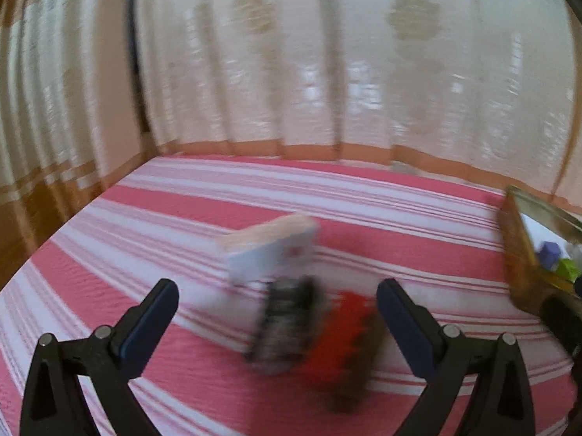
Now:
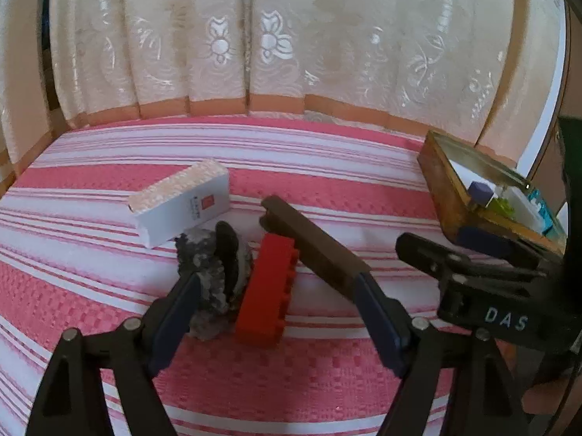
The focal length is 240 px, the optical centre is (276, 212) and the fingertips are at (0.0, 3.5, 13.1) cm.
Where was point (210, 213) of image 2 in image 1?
[295, 261]
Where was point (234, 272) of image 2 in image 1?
[311, 319]
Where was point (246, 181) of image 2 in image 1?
[333, 232]
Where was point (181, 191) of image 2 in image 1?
[271, 240]
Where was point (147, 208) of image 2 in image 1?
[239, 251]
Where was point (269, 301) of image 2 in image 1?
[337, 348]
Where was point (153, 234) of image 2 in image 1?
[241, 274]
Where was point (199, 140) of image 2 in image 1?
[290, 186]
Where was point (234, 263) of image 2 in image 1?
[312, 311]
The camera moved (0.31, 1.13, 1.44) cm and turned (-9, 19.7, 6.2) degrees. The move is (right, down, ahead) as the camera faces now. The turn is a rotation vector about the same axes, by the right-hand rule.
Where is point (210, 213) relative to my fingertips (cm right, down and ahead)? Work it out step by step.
Match in image 1: (295, 261)
Lens distortion: too large to triangulate
Estimated depth ≈ 18.6 cm
Right of the camera ≈ -5.3 cm
Down from the camera ≈ 0.1 cm
Offset = (right, down, depth) - fingertips = (-5.3, 0.1, 18.6) - (0.0, 3.5, 13.1) = (-5.3, -3.4, 5.5) cm
Between the fingers? no
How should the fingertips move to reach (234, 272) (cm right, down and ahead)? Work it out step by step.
Match in image 1: (311, 319)
Lens distortion: small
Corrected for the turn = (311, 319) rotated by (9, -19.7, -6.2) degrees = (237, 277)
Disparity in y = 277 - 272 = 5 px, too small to triangulate
Estimated depth ≈ 12.0 cm
Right of the camera = (x - centre x) × depth / focal length = (234 - 276) × 12.0 / 240 = -2.1 cm
Down from the camera = (y - centre y) × depth / focal length = (272 - 212) × 12.0 / 240 = 3.0 cm
Offset = (right, down, depth) - fingertips = (-2.1, 3.0, 12.0) - (0.0, 3.5, 13.1) = (-2.1, -0.5, -1.1) cm
Between the fingers? maybe
